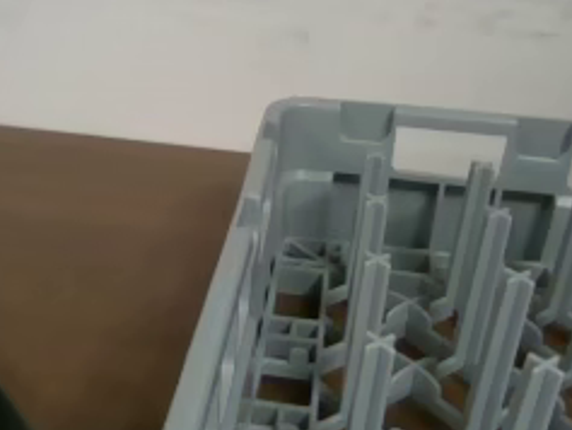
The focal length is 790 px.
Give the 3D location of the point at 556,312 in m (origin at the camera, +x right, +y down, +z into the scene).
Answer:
(0.142, 0.053, 0.438)

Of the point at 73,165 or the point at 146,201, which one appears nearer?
the point at 146,201

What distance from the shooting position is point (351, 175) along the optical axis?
45.7 centimetres

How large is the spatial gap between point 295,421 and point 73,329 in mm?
139

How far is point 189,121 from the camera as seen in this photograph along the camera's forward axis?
0.633m

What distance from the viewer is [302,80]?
0.609 m

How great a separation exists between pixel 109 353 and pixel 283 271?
0.112m

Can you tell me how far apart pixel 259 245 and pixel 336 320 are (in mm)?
108

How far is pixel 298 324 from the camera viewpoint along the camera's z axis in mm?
410

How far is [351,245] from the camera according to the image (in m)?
0.469

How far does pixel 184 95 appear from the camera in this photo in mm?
624

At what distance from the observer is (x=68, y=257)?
18.65 inches

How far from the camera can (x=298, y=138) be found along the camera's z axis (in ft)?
1.469

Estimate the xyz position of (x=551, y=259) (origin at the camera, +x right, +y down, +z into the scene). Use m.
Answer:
(0.146, 0.025, 0.459)

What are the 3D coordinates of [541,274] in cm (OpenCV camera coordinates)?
(14.0, 3.3, 45.5)

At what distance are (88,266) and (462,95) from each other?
30.7cm

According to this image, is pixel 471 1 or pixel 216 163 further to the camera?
pixel 216 163

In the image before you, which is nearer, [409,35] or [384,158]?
[384,158]

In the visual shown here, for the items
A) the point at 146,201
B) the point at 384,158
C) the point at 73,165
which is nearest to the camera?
the point at 384,158

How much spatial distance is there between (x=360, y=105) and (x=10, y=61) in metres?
0.328

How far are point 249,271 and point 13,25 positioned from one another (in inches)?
16.49

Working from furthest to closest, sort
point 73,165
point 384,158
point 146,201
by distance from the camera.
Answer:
point 73,165
point 146,201
point 384,158

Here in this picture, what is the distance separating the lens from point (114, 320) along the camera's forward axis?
16.58 inches
